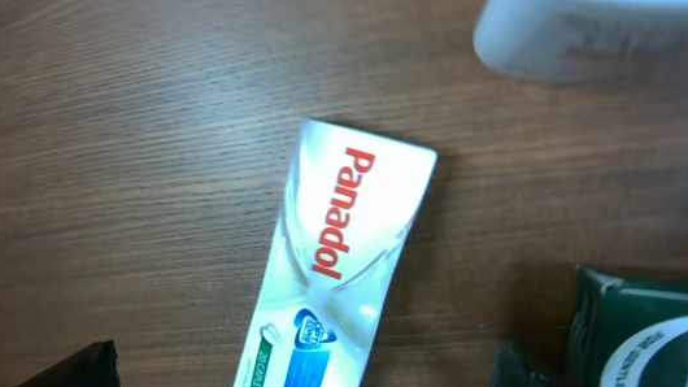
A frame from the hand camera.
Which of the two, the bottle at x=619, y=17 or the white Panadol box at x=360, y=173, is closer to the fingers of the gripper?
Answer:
The white Panadol box
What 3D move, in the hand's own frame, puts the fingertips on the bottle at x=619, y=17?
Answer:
Right 10.6 cm, up 7.0 cm and forward 8.6 cm
